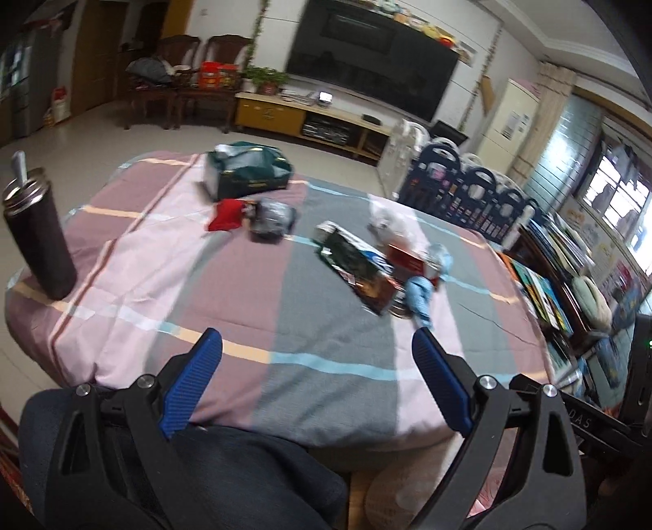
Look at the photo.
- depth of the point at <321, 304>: 31.7 cm
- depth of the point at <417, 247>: 48.8 cm
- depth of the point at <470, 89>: 191.9 cm
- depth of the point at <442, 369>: 7.9 cm
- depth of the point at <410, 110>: 220.5 cm
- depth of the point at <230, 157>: 39.9 cm
